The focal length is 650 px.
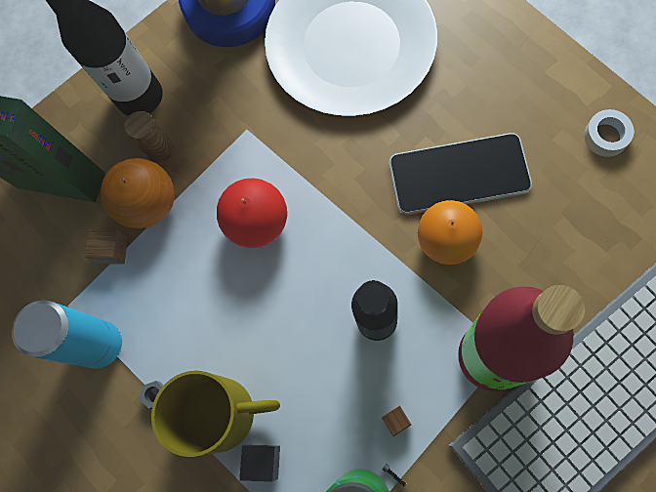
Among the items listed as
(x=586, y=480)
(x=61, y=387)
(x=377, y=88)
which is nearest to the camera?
(x=586, y=480)

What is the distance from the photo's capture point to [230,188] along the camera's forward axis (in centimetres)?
71.3

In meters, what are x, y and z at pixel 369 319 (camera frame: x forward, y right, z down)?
(0.612, 0.039, 0.069)

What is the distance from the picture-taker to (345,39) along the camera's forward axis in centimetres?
81.9

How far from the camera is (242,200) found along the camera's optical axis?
68.9 centimetres

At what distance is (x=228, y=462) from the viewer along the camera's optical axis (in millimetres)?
699

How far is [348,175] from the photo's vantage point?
0.774 metres

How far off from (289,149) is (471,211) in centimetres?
23.6

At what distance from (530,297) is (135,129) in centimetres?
47.6

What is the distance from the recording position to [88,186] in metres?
0.773

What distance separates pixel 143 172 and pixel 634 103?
577 mm

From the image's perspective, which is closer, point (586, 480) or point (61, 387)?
point (586, 480)

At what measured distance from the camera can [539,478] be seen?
0.649 meters

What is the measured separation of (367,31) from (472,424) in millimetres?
489

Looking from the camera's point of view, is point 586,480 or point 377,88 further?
point 377,88

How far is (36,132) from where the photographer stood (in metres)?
0.660

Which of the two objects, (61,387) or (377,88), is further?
(377,88)

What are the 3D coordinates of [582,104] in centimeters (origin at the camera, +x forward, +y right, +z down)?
(76.9, 30.6, -17.0)

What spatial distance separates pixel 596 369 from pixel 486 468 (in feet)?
0.510

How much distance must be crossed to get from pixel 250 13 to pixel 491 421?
554mm

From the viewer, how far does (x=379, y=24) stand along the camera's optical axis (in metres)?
0.820

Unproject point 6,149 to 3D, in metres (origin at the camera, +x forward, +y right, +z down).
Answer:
(0.661, -0.315, -0.095)

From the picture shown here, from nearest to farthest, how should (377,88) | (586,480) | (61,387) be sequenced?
(586,480) → (61,387) → (377,88)
